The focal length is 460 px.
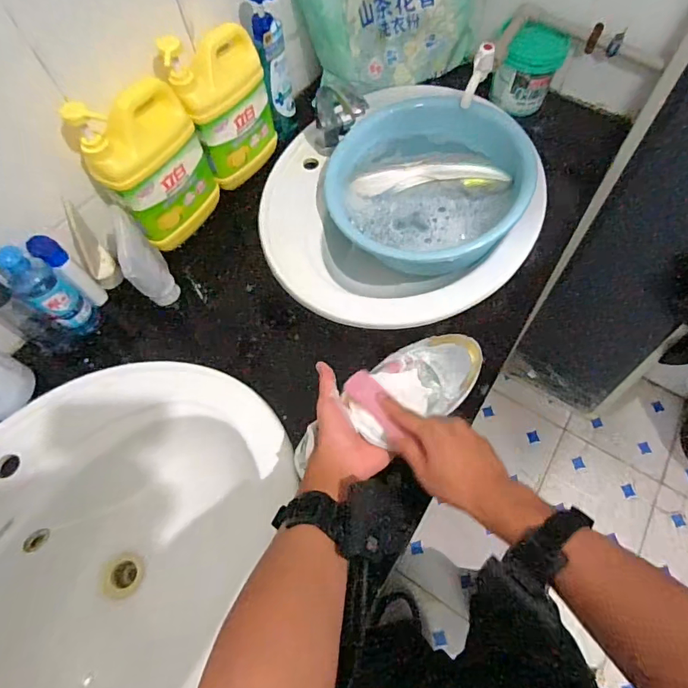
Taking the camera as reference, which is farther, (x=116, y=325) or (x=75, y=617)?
(x=116, y=325)

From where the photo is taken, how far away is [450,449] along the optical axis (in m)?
0.445

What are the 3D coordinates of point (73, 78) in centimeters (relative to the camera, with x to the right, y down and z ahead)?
(-31.1, -31.1, 54.9)

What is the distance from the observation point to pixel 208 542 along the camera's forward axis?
0.664 m

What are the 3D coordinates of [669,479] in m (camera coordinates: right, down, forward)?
(0.935, 0.387, 1.257)

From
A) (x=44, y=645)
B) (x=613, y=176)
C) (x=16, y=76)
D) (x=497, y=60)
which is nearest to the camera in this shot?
(x=16, y=76)

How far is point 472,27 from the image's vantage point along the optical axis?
826 millimetres

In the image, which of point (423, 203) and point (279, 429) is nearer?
point (279, 429)

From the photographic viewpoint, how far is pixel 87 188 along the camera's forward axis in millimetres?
635

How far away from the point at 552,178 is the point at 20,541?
104.1cm

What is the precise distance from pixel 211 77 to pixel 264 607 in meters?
0.634

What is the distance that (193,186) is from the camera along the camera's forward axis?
2.273 feet

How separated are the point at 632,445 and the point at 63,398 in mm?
1402

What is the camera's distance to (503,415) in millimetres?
1372

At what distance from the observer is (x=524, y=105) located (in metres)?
0.809

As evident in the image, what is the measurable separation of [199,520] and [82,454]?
7.02 inches

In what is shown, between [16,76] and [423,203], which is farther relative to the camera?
[423,203]

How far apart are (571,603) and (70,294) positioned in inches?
25.92

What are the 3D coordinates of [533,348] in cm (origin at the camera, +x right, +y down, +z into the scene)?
(56.3, 1.0, 130.6)

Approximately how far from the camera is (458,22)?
806mm

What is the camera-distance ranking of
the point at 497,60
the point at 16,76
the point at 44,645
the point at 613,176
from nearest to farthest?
1. the point at 16,76
2. the point at 44,645
3. the point at 497,60
4. the point at 613,176

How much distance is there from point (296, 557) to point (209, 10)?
0.701 meters

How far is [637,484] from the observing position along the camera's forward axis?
1.263m
